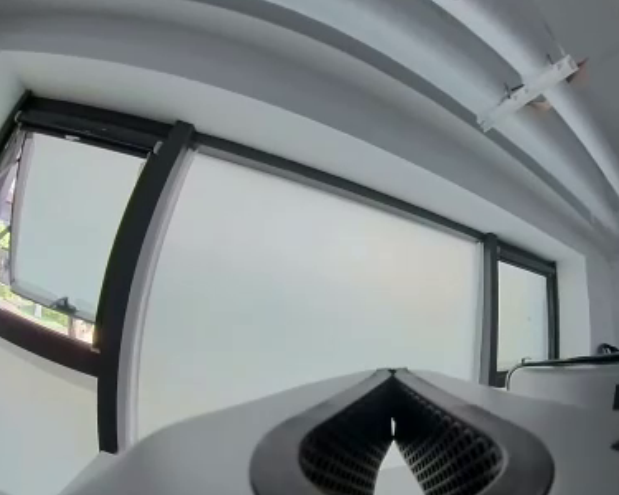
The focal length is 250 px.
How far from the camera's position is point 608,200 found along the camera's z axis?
83.2cm

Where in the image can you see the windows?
(307, 304)

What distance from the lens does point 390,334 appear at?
1.039 m

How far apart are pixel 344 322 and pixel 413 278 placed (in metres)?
0.412

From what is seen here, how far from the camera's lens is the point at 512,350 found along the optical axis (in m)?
1.139

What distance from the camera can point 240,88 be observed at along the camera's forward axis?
0.724 meters

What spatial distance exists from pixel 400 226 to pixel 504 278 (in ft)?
2.647

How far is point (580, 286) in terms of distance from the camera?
1114mm

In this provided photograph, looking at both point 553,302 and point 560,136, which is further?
point 553,302

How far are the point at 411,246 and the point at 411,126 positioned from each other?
22.79 inches

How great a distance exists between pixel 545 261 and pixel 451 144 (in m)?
1.374

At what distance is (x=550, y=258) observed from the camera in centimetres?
130.4

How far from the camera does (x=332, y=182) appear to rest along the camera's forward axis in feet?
3.439

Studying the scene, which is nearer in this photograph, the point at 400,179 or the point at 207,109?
the point at 207,109

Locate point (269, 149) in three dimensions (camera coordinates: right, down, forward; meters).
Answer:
(-0.166, -0.380, 0.976)

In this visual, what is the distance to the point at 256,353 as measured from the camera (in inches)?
35.77

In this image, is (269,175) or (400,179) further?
(269,175)

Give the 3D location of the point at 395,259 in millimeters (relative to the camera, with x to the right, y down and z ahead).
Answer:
(397, 60, 1121)
